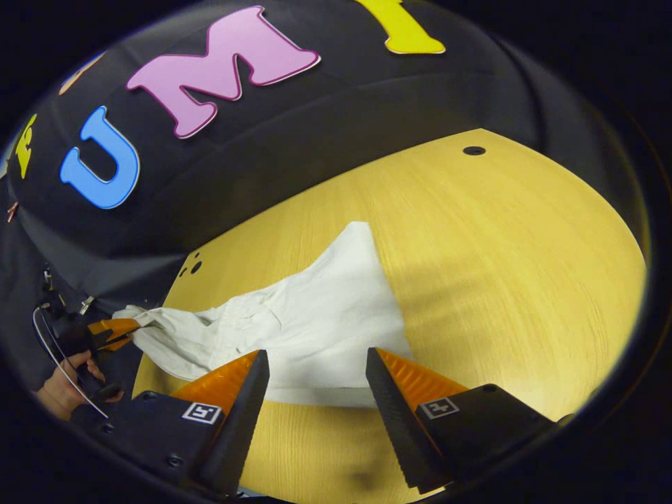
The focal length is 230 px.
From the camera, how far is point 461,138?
47.9 cm

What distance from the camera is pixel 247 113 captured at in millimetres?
380

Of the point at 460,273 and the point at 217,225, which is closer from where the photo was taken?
the point at 460,273

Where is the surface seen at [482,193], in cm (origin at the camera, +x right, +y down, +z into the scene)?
(25.1, -11.2, 30.9)

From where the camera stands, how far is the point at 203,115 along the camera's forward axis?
1.143 ft

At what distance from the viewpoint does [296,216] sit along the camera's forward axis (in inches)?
20.77

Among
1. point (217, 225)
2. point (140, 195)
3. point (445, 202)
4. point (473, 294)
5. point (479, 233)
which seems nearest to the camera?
point (473, 294)

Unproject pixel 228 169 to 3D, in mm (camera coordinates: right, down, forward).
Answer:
(-273, -249, 498)

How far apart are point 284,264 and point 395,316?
9.99 inches

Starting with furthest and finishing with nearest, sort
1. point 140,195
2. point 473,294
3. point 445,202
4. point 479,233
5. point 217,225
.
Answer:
point 217,225 → point 140,195 → point 445,202 → point 479,233 → point 473,294

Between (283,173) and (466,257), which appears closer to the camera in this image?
(466,257)

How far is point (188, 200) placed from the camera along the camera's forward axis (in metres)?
0.548

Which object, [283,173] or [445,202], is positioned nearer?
[445,202]

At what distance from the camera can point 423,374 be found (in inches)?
4.00

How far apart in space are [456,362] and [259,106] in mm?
593

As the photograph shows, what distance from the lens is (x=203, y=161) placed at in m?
0.456

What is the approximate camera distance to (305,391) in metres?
0.189

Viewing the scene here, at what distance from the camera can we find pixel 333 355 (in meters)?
0.210

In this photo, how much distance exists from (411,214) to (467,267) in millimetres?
151

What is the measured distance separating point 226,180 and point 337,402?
23.82 inches

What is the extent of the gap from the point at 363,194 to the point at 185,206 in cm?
53.1

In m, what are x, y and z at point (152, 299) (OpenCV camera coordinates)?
(-0.843, 0.247, 0.761)

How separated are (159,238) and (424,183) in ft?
2.707
